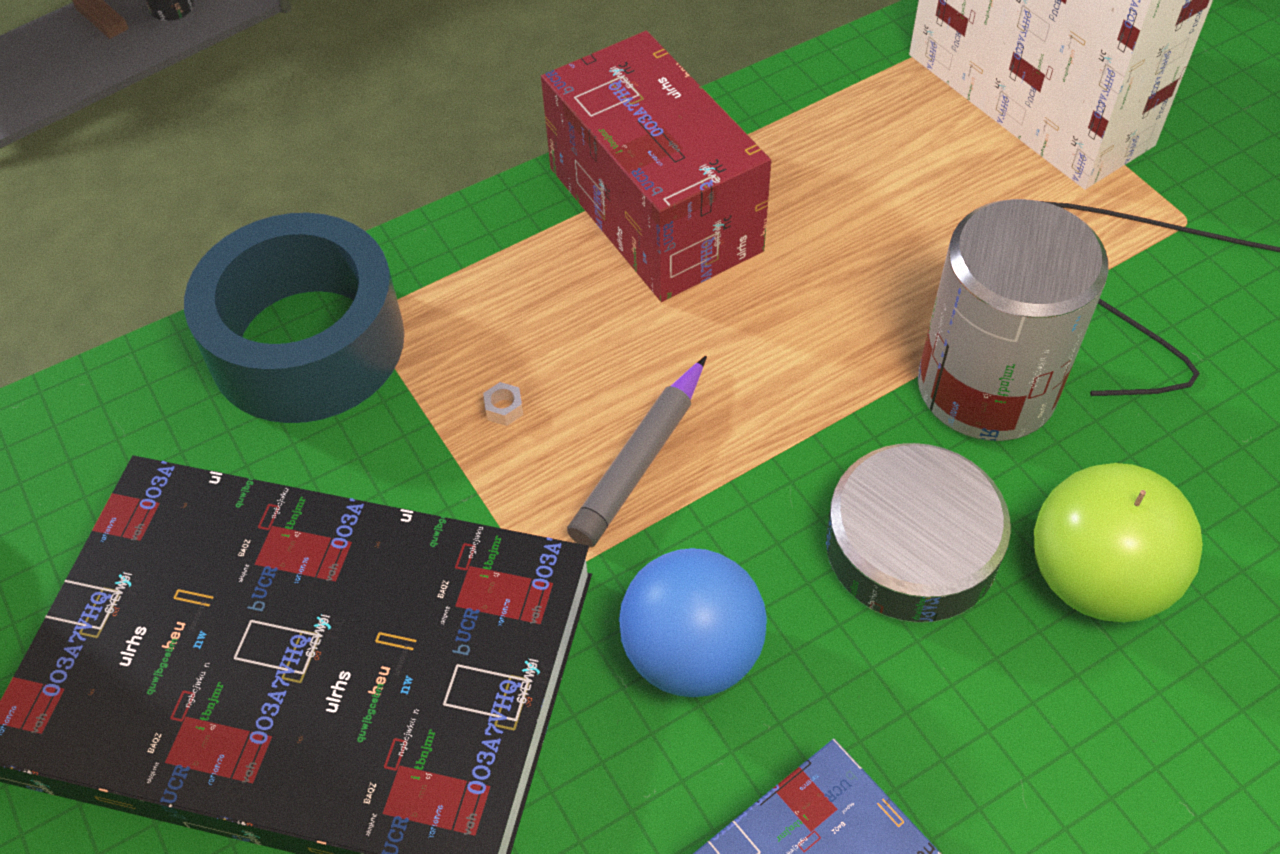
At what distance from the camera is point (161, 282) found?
1974mm

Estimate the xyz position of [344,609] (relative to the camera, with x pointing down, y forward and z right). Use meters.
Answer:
(0.085, 0.627, -0.137)

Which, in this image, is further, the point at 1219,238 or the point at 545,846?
the point at 1219,238

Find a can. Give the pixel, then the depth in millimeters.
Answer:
(1010, 317), 622 millimeters

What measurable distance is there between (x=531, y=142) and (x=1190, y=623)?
1.632 meters

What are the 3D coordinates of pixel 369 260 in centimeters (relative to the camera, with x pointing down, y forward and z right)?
(-8.9, 72.4, -14.5)

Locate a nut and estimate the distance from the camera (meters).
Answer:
(500, 395), 0.725 meters

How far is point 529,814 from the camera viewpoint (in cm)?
60.0

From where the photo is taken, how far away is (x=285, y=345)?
2.270ft

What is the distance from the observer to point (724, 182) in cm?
71.6

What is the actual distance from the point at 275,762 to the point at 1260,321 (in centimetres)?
56.5

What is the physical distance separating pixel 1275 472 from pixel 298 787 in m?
0.503

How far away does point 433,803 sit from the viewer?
1.883 feet

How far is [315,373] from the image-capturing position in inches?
27.29

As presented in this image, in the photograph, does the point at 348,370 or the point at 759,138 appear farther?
the point at 759,138

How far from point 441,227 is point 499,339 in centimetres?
9.4

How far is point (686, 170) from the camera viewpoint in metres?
0.720

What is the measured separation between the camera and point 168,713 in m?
0.600

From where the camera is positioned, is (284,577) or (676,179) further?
(676,179)
